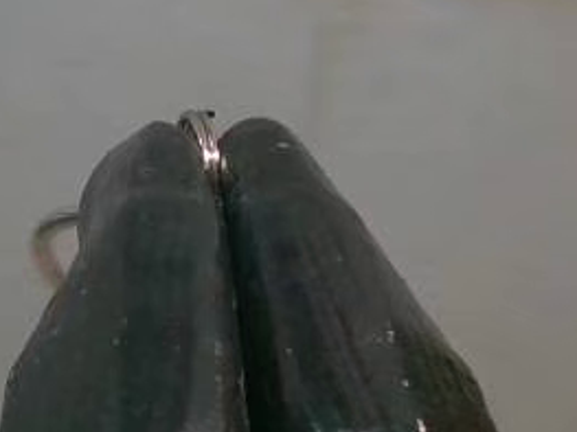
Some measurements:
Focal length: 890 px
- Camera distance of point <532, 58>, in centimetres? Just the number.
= 53.1
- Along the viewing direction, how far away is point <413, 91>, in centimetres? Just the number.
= 55.0
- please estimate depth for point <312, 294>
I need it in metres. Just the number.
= 0.068
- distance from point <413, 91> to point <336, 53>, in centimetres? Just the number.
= 5.0
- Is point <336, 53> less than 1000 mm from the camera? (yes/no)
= Yes
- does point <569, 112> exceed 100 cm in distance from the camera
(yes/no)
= No
